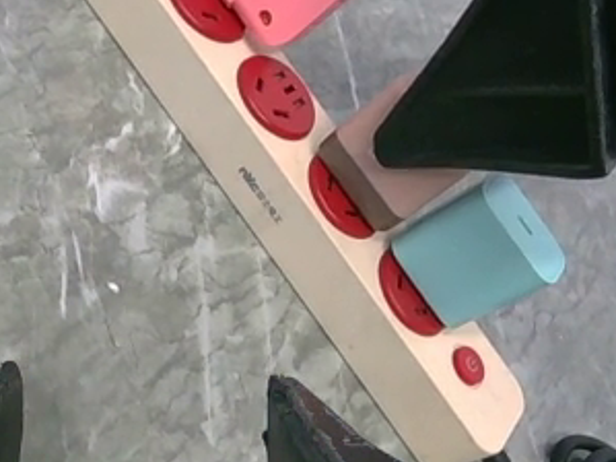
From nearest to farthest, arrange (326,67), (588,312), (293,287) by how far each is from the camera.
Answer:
(293,287) → (326,67) → (588,312)

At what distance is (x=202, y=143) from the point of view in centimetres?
30.7

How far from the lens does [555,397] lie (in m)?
0.406

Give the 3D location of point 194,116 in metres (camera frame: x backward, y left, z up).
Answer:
(-0.304, 0.043, 0.043)

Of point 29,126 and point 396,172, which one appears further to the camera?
point 396,172

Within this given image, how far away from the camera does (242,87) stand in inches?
11.74

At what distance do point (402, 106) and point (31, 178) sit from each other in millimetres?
123

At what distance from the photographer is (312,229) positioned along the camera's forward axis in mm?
299

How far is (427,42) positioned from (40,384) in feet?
1.098

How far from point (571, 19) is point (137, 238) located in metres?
0.145

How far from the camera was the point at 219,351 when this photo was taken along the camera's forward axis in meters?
0.274

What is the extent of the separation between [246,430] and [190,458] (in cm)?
2.7

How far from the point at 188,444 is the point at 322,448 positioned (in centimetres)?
15.4

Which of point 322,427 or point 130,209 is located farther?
point 130,209

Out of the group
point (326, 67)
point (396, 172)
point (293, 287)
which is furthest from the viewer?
point (326, 67)

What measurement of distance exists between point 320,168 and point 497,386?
110 millimetres

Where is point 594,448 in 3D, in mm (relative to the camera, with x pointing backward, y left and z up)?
(-389, -130, -101)

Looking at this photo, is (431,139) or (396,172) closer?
(431,139)

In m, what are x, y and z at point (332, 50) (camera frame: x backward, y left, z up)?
(-0.411, -0.011, 0.088)

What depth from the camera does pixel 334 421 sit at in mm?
117

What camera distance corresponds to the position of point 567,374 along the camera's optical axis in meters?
0.424

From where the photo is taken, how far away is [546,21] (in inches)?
9.38

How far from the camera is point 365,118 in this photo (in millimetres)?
293
